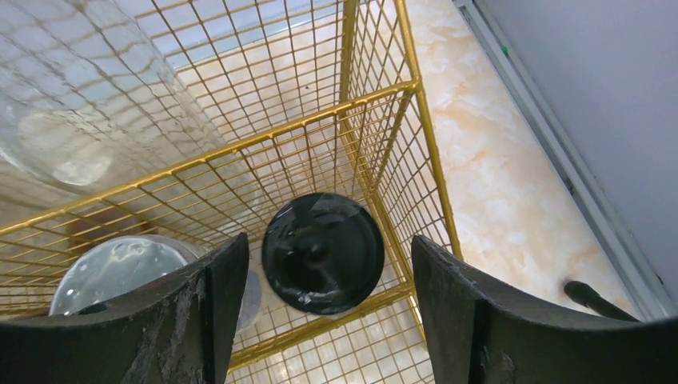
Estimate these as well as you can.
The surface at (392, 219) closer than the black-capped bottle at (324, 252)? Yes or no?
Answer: No
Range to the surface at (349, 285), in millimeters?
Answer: It's 166 millimeters away.
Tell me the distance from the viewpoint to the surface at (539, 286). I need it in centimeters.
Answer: Somewhere near 31.3 centimeters.
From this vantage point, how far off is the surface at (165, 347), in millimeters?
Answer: 75 millimeters from the camera.
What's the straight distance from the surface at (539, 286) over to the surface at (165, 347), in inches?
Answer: They're about 13.0 inches apart.
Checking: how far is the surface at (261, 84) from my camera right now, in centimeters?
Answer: I'd say 35.7 centimeters.
